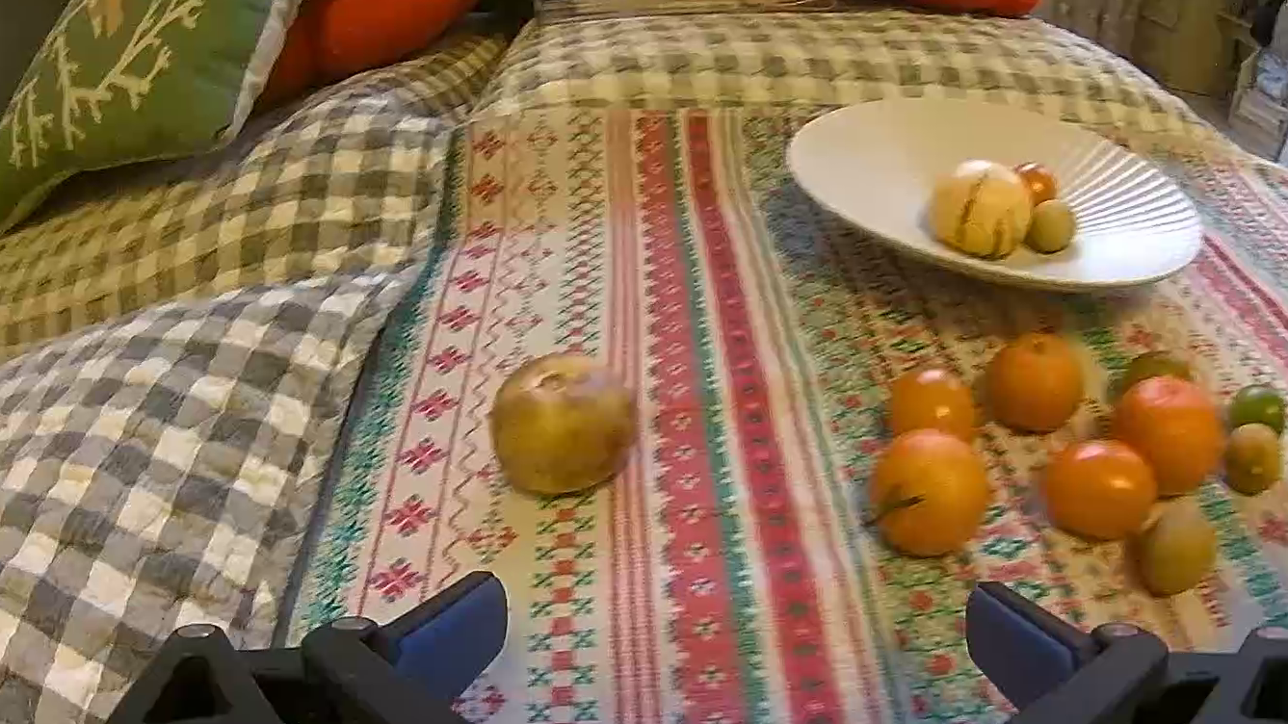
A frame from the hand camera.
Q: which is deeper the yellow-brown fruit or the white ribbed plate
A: The white ribbed plate
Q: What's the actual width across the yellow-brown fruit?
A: Around 5 cm
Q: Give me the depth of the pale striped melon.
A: Around 31 cm
